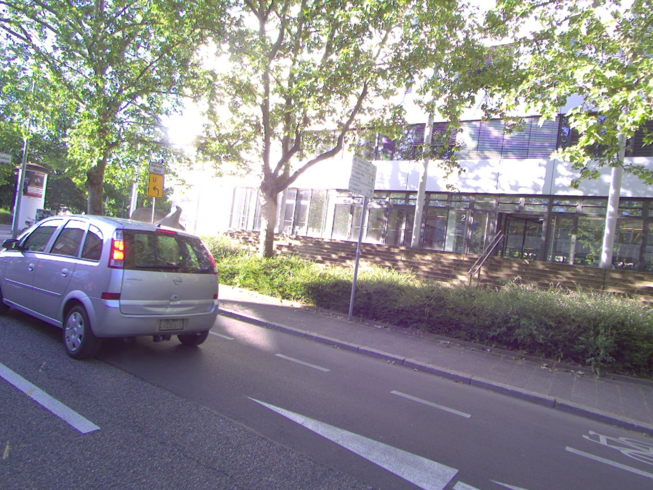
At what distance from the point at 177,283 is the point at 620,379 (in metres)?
6.94

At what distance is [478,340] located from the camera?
7.77 metres

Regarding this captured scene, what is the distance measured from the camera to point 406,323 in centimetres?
875

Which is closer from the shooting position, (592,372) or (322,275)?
(592,372)

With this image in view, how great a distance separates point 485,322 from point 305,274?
4963mm

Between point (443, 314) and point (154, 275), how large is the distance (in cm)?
585

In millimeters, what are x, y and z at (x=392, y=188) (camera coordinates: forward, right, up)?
(23354, 3901, 3185)

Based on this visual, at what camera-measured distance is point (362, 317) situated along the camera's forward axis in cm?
930

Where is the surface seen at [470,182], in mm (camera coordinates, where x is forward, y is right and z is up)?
(20783, 7579, 3155)

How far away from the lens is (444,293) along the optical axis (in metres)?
8.98

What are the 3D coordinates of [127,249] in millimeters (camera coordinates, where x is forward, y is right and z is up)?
(4705, -2232, -48)

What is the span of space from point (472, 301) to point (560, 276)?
747 cm

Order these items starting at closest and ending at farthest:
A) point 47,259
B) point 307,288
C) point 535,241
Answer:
point 47,259, point 307,288, point 535,241

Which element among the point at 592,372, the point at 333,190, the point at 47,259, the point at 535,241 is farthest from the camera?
the point at 535,241

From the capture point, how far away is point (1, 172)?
132 ft

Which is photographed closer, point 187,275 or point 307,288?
point 187,275

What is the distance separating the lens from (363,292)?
955cm

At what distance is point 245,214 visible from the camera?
89.3 feet

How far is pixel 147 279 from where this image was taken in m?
4.60

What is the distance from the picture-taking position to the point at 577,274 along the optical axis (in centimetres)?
1366

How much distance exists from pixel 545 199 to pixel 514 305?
18349 millimetres

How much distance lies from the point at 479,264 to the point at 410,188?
8.24 metres

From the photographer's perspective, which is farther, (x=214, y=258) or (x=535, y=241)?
(x=535, y=241)
